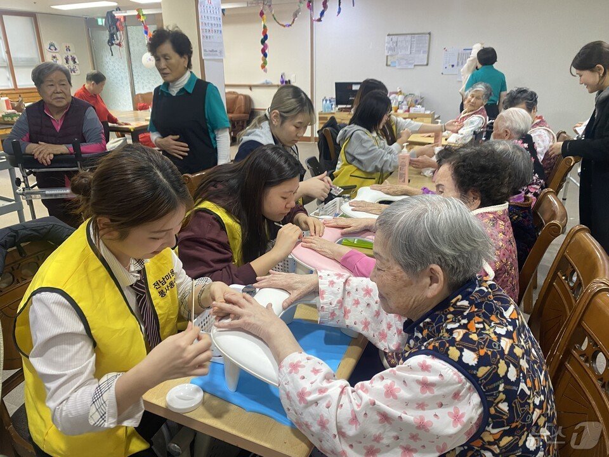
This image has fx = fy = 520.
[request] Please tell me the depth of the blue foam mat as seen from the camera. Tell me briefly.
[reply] 102.6 cm from the camera.
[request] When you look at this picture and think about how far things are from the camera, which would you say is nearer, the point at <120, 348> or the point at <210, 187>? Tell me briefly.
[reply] The point at <120, 348> is closest.
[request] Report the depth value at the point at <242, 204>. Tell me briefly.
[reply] Close to 144.3 cm.
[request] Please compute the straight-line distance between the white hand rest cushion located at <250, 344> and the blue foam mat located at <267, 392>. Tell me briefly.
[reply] Best guess: 10.3 cm.
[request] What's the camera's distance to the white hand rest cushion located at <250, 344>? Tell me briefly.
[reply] It's 101.5 cm away.
